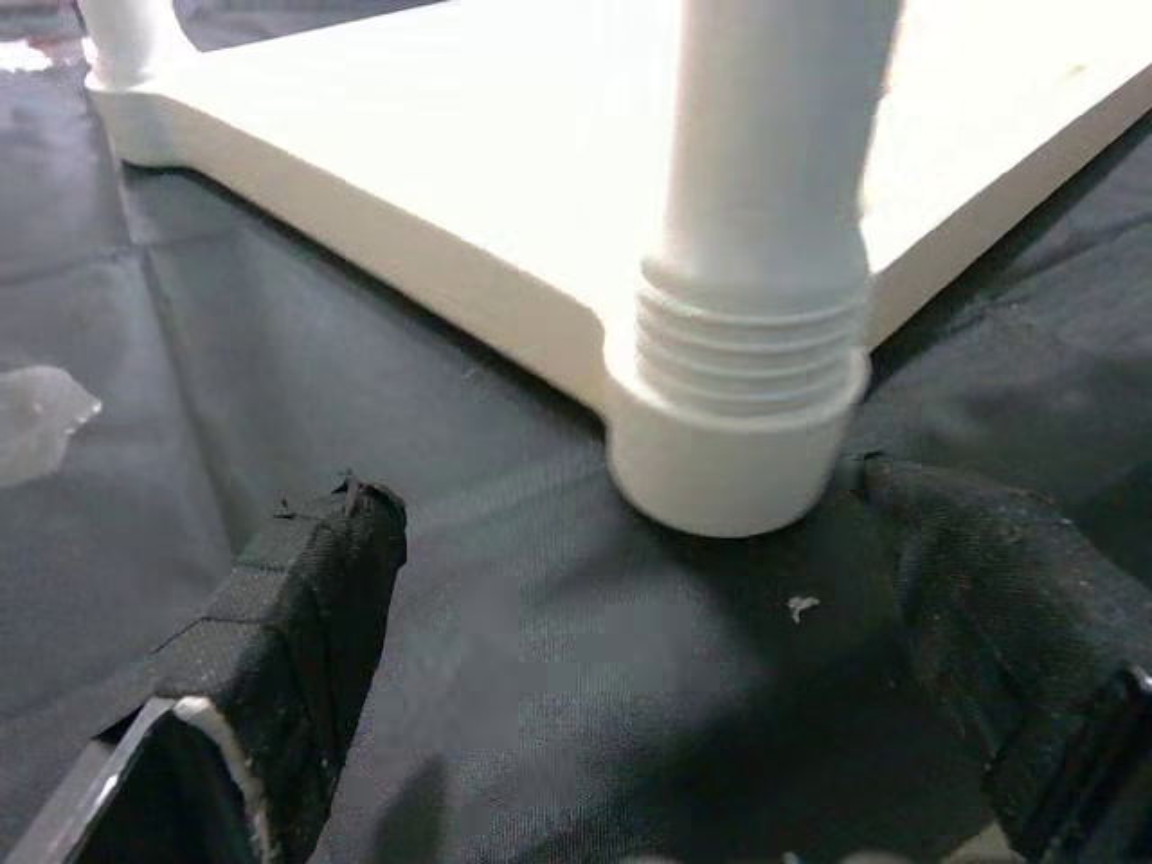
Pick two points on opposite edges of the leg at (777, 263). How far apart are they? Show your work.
Real span ≈ 3.7 cm
Endpoints: (657, 245), (867, 278)
Span in pixels = sqrt((867 - 657)^2 + (278 - 245)^2) = 213 px
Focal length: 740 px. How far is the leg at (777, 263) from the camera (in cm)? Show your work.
Depth = focal length * real span / span in pixels = 740 * 3.7 / 213 = 12.9 cm
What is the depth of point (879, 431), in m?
0.19
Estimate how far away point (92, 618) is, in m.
0.15
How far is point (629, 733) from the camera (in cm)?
12.9
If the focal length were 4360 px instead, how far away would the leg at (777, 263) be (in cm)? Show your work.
Depth = focal length * real span / span in pixels = 4360 * 3.7 / 213 = 75.7 cm
